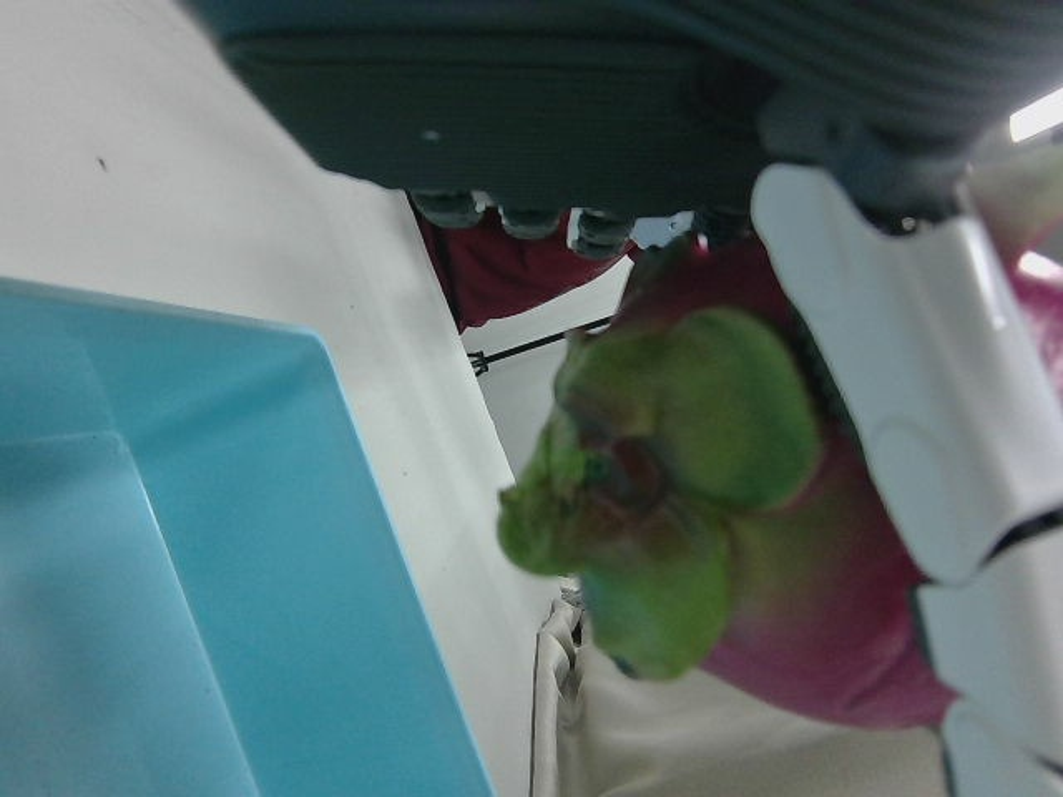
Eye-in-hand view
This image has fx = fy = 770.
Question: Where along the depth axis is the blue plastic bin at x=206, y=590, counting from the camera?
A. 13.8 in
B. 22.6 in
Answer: A.

